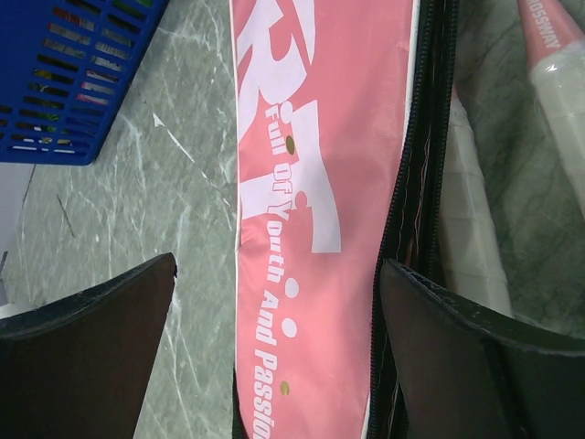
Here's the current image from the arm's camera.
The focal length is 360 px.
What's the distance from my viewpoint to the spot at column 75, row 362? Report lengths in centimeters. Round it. It's about 8 cm away.
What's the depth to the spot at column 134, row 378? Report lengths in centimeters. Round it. It's about 11 cm away.
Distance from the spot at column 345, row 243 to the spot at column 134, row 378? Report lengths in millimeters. Roughly 108 mm in a straight line.
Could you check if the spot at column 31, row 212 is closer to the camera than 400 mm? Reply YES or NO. NO.
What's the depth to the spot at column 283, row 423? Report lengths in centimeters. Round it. 21 cm.
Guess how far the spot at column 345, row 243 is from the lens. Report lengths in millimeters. It's 178 mm away.
